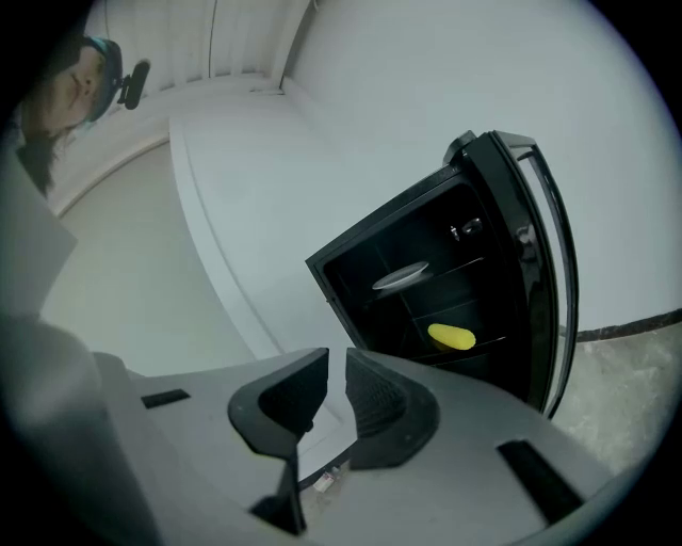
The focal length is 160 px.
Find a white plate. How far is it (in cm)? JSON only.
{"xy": [403, 275], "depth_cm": 42.7}
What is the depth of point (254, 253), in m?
0.683
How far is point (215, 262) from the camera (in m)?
0.605
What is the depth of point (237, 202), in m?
0.674
